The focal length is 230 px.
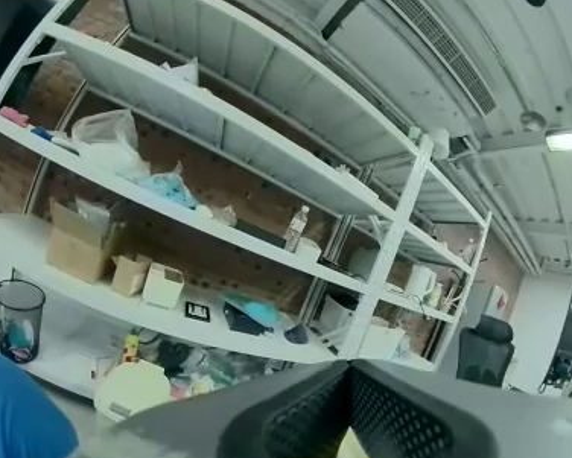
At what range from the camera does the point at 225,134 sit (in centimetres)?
112.4

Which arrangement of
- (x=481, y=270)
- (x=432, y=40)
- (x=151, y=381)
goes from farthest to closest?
(x=481, y=270)
(x=432, y=40)
(x=151, y=381)

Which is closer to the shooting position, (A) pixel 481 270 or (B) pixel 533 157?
(B) pixel 533 157

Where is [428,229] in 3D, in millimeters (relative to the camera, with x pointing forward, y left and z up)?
(1948, -1369, 12)

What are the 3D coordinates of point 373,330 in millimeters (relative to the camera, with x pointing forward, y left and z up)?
(1124, -463, -565)

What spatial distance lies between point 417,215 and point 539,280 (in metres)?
4.163

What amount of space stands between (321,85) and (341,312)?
1.339 meters

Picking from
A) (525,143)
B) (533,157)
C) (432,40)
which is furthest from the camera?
(533,157)

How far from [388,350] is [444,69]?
6.394ft

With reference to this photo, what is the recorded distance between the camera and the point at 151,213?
132.9cm

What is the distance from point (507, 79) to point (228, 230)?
218.5cm

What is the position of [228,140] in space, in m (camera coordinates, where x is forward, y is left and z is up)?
(1.189, 0.307, 0.458)

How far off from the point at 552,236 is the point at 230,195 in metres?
4.093

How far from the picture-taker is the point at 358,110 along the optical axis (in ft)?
3.567

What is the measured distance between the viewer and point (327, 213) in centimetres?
166.7

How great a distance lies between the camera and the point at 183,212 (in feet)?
2.676

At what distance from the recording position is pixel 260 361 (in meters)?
1.362

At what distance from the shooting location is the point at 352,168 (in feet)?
5.441

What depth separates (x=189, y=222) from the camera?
0.829 meters

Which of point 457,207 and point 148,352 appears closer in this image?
point 148,352

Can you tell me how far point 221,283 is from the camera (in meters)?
1.475

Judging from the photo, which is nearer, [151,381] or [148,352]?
[151,381]

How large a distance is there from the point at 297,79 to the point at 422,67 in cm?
91.7
